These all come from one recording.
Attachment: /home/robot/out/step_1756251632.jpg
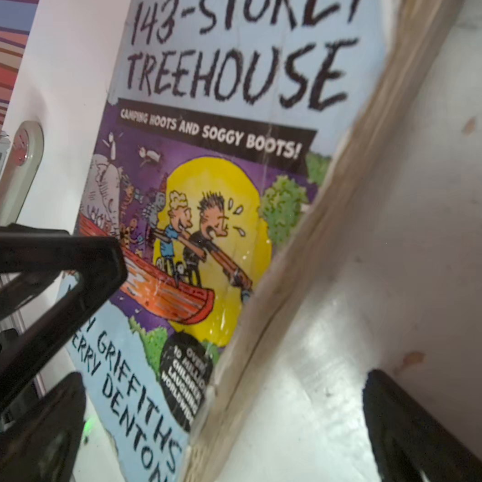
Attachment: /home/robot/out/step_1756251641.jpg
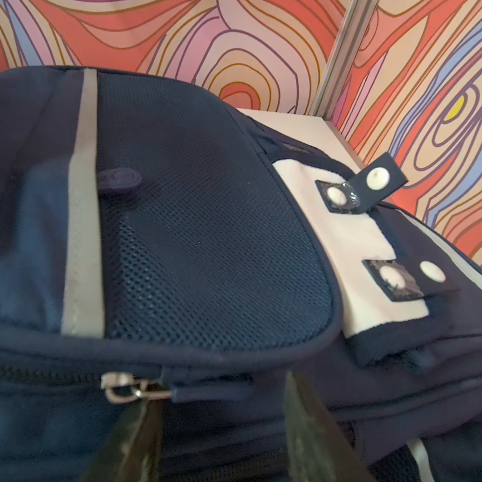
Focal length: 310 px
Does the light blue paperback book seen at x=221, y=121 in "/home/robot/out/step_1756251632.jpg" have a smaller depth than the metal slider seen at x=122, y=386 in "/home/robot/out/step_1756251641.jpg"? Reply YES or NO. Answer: NO
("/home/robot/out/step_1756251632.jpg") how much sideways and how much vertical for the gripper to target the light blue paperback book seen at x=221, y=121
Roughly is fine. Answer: left 0 cm, up 7 cm
